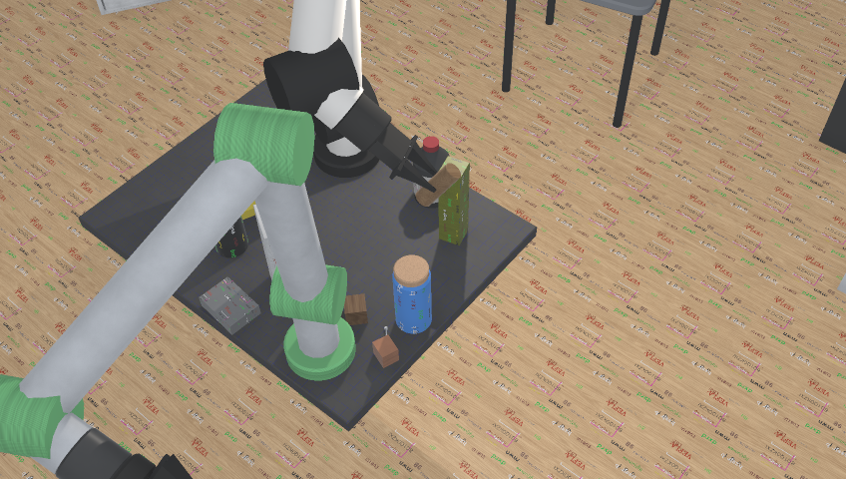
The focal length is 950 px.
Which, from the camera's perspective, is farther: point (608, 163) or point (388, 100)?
point (388, 100)

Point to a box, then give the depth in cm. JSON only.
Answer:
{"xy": [455, 206], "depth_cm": 167.9}

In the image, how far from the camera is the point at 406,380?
2.414 meters

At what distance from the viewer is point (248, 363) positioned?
2.456 meters

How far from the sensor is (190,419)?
235.7cm

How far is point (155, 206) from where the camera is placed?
1840 mm

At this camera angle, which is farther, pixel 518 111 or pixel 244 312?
pixel 518 111

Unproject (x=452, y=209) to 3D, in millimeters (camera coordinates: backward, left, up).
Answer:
(-1689, -53, 54)

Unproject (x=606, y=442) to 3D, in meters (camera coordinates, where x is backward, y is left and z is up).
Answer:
(-2.295, -0.444, -0.492)

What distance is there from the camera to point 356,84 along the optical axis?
1424 millimetres

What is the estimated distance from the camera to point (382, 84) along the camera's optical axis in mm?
3119

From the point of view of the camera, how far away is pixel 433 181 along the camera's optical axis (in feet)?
4.871

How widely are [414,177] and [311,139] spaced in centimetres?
30.1

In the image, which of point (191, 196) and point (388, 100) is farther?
point (388, 100)

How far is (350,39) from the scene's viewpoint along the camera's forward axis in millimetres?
1624

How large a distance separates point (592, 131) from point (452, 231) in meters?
1.354

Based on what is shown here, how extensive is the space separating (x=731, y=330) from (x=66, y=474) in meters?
1.837

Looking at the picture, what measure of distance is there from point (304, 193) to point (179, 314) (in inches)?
56.04
